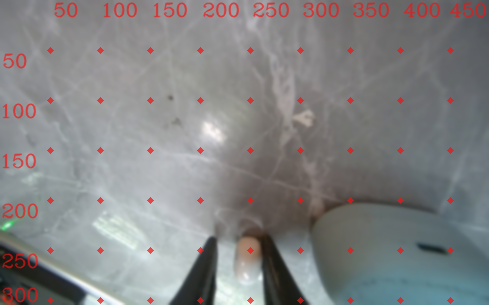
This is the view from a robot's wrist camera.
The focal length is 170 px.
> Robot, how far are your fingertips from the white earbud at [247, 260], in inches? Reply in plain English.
Roughly 0.4in.
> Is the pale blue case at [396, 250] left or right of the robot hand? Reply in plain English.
From what I can see, right.
